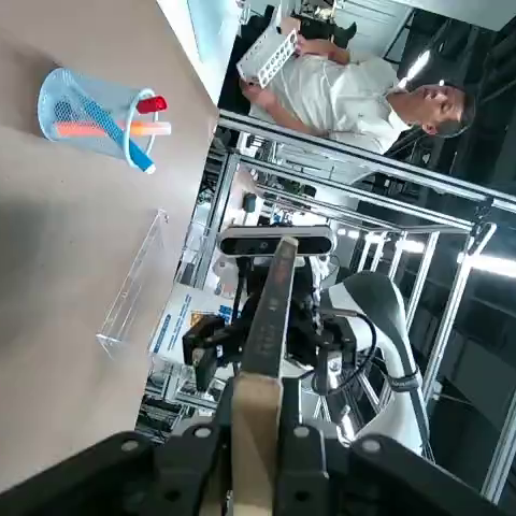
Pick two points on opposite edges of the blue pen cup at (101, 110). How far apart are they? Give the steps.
Physical span ≈ 7.9 cm
Opposite edges: (92, 150), (108, 82)
Span in the image = √((108 - 92)² + (150 - 82)²) = 70 px
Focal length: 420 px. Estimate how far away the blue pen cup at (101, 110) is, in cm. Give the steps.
Distance = focal length · physical span / span in the image = 420 · 7.9 / 70 = 47.4 cm
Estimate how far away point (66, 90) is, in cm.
45.0
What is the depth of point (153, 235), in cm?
95.7
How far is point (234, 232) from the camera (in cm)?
42.0
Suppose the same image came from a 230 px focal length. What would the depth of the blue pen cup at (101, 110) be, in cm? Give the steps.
Distance = focal length · physical span / span in the image = 230 · 7.9 / 70 = 26.0 cm
